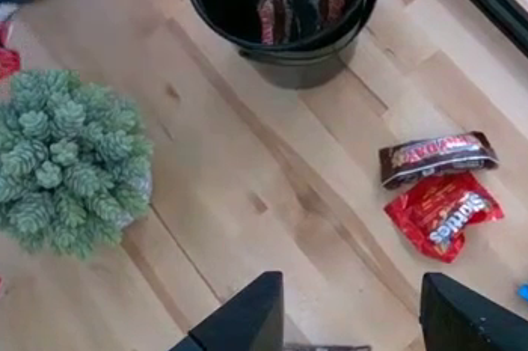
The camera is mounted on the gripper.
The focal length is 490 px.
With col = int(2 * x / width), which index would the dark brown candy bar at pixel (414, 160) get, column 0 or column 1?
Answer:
column 1
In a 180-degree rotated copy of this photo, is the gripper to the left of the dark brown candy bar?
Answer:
no
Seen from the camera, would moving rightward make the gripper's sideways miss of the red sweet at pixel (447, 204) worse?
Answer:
no
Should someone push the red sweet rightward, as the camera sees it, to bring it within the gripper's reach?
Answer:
no
